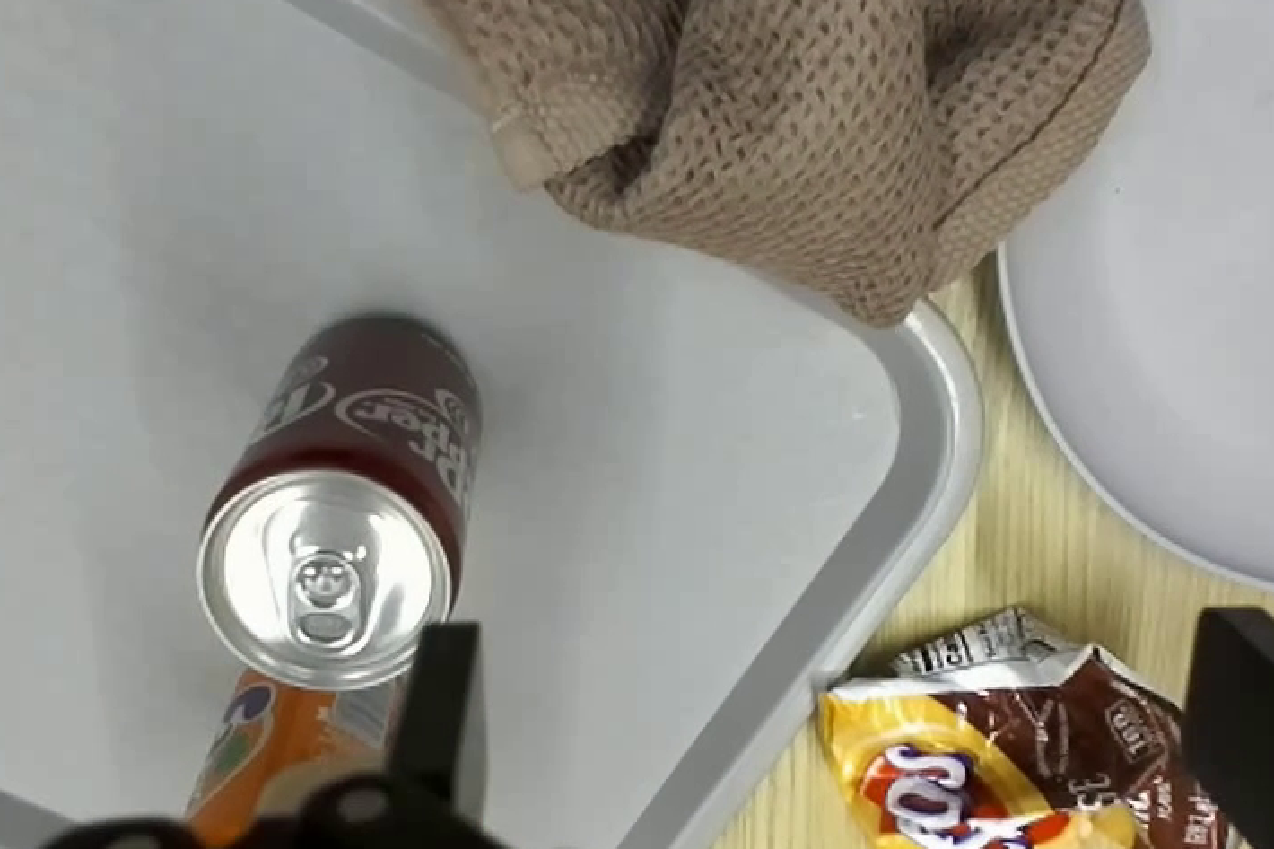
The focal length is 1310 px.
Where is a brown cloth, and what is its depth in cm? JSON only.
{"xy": [806, 74], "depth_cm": 25.9}
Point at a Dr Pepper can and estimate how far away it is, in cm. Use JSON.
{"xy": [336, 523], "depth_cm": 26.9}
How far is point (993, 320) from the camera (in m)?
0.37
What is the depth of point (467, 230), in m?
0.35
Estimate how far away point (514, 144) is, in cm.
28.3
